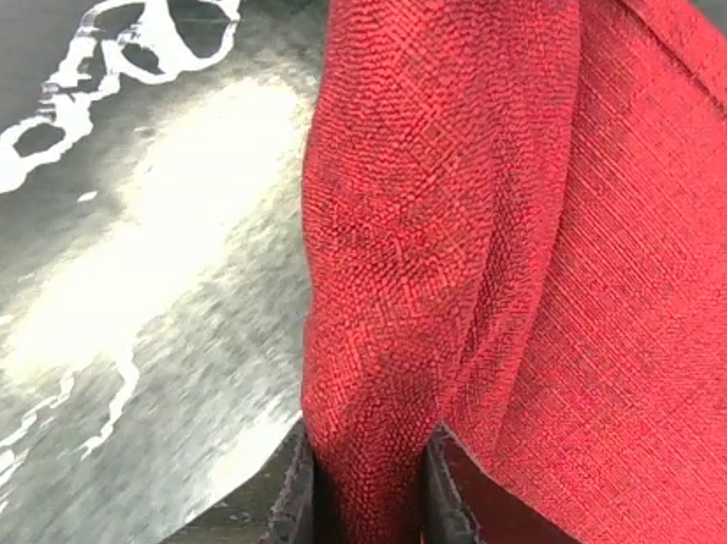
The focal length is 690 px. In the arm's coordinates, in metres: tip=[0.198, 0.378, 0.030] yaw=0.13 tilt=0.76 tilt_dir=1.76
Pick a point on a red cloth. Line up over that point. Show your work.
Red cloth: at (590, 256)
Going straight down, the gripper lands at: (372, 437)
Gap right in the picture ≈ 0.048 m
Gap up in the picture ≈ 0.039 m
Picture right, in the arm's axes = (cos(yaw), sin(yaw)) = (cos(0.13), sin(0.13)) = (0.992, 0.130)
Picture up, in the arm's axes = (-sin(yaw), cos(yaw)) = (-0.130, 0.992)
Move = gap right × picture right + gap up × picture up = 0.048 × (0.992, 0.130) + 0.039 × (-0.130, 0.992) = (0.043, 0.045) m
Goal = tip + move = (0.198, 0.378) + (0.043, 0.045) = (0.241, 0.423) m
Distance to move = √(0.043² + 0.045²) = 0.062 m
Lined up before the move (within 0.02 m)? 0.062 ≥ 0.02, so no
